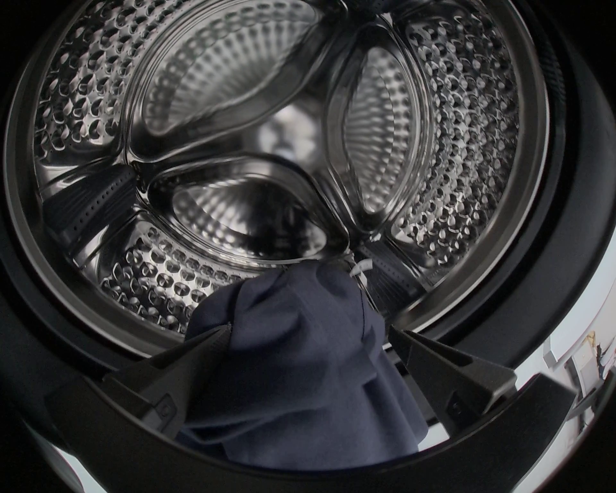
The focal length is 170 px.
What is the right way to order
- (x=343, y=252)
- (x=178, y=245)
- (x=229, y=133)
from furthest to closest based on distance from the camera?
1. (x=343, y=252)
2. (x=178, y=245)
3. (x=229, y=133)

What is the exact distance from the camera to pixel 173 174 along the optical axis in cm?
19.4

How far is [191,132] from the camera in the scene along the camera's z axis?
0.167 meters

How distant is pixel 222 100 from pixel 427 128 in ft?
1.092

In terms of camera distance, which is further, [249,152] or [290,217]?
[290,217]

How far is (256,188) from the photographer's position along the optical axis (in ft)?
0.774

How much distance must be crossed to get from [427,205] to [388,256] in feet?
0.394

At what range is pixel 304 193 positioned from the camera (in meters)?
0.249

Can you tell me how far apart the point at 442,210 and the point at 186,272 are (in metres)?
0.433

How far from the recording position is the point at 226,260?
0.310 metres

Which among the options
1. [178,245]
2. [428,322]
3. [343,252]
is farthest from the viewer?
[343,252]

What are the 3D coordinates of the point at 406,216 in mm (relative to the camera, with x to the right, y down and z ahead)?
(192, -57, 296)

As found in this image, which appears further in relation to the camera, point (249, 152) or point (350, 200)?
point (350, 200)

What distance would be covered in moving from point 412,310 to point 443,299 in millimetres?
35

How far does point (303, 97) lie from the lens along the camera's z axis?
0.523 feet

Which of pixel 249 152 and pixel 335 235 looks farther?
pixel 335 235

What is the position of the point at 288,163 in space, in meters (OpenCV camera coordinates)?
(-0.026, -0.111, 0.210)

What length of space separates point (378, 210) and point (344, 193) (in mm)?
104

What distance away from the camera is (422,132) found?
0.237 m

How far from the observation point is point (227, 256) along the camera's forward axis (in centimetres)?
31.0

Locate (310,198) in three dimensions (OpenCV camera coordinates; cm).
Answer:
(0.5, -7.5, 25.8)

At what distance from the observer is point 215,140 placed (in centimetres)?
17.7

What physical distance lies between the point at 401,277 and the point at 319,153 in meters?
0.207
